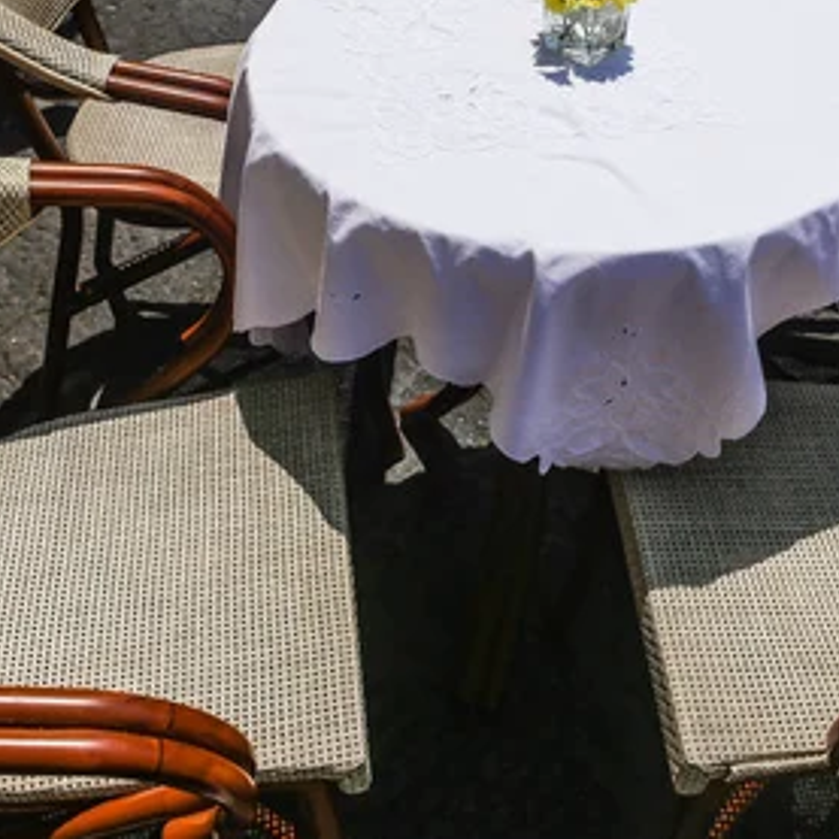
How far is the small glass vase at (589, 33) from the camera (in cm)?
184.8
